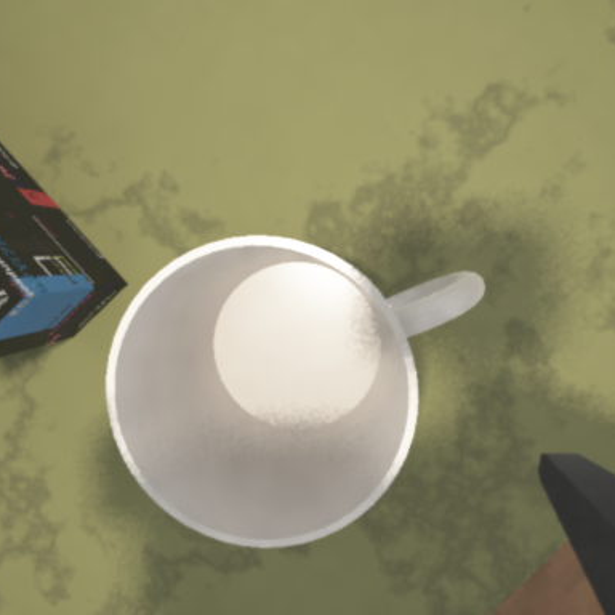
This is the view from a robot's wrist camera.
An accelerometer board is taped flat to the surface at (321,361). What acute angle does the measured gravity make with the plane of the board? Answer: 90°
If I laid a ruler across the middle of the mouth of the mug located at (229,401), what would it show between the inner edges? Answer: 9.3cm
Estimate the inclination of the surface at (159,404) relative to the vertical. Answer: 2°
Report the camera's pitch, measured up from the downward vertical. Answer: 7°
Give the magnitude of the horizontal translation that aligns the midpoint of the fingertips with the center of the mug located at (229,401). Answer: 1.3cm
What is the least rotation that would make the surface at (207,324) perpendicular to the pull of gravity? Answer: 83°
